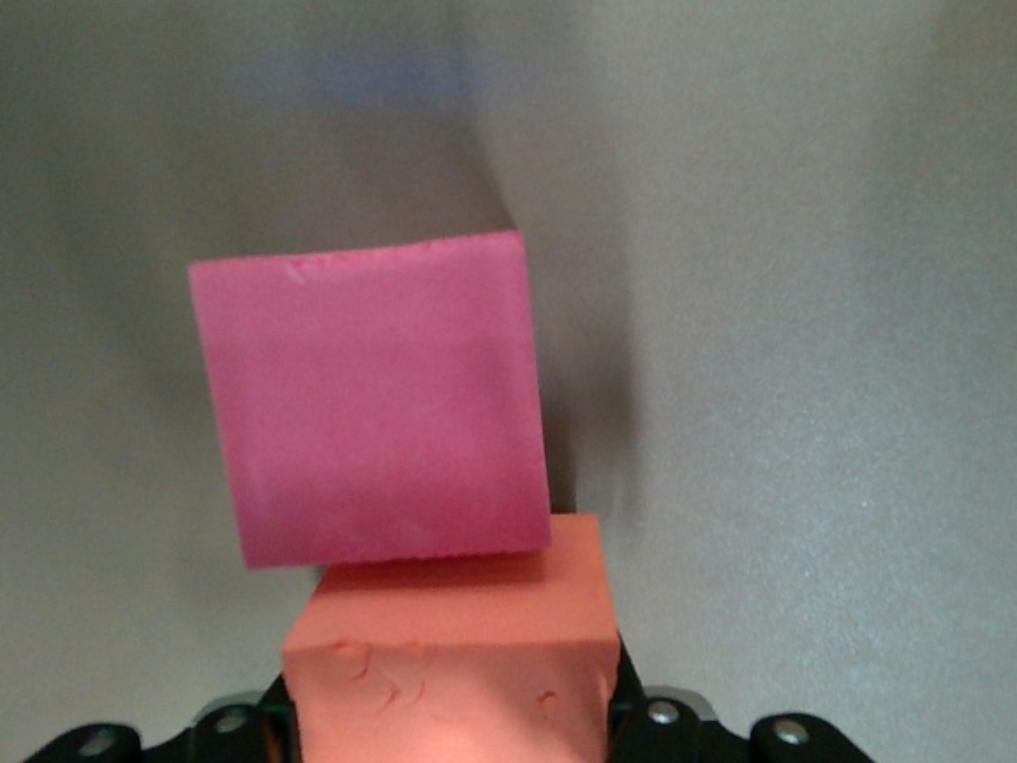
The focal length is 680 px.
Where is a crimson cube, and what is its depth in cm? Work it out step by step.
Pixel: (367, 397)
Edge pixels: (218, 422), (537, 389)
Span in the image = sqrt((537 - 218)**2 + (422 - 389)**2) = 321 px
Physical span ~ 5.9 cm
Distance = focal length * physical span / span in the image = 680 * 5.9 / 321 = 12.5 cm
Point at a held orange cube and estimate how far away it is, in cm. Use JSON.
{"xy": [455, 677], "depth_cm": 11.7}
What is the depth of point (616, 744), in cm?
10.1
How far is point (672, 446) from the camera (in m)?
0.180
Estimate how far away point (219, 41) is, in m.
0.172
